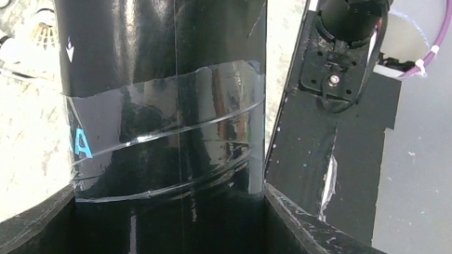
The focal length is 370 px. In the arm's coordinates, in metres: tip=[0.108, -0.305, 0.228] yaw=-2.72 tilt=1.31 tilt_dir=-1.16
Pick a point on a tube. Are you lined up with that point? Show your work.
Tube: pixel (166, 106)
Where the gripper would land if it went straight down: (178, 188)
Gap right in the picture ~ -0.002 m
Gap up in the picture ~ 0.002 m
Picture right, in the arm's axes = (cos(yaw), sin(yaw)) = (cos(-2.72), sin(-2.72)) = (-0.912, -0.409)
Picture up, in the arm's axes = (-sin(yaw), cos(yaw)) = (0.409, -0.912)
Move = gap right * picture right + gap up * picture up = -0.002 * (-0.912, -0.409) + 0.002 * (0.409, -0.912) = (0.003, -0.001) m
New position = tip + move = (0.108, -0.305) + (0.003, -0.001) = (0.111, -0.306) m
Length of the move = sqrt(0.003**2 + (-0.001)**2) = 0.003 m
Lined up (within 0.02 m)? 0.003 < 0.02, so yes
